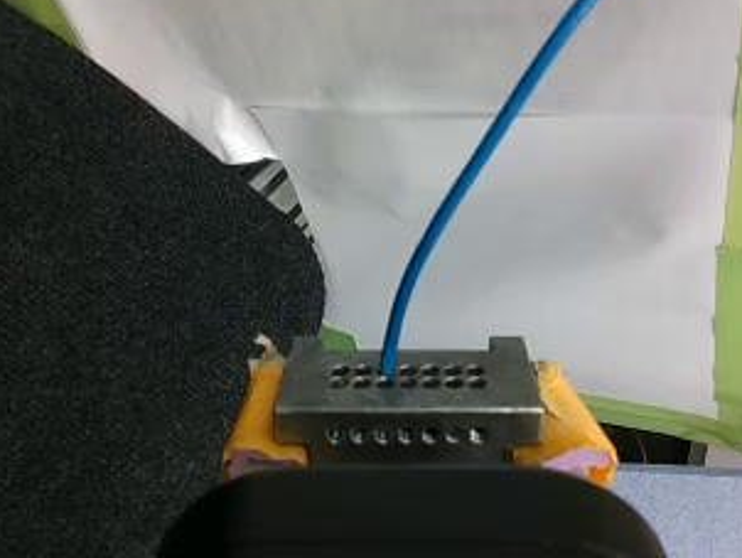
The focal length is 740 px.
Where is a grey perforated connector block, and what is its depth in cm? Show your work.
Location: (453, 411)
Opposite edges: (278, 402), (538, 399)
Span in pixels = √((538 - 278)² + (402 - 399)²) = 260 px
Real span ≈ 4.1 cm
Depth = focal length · real span / span in pixels = 740 · 4.1 / 260 = 11.7 cm
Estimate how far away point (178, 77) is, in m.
0.449
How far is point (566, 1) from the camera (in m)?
0.304
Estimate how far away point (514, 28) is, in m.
0.324
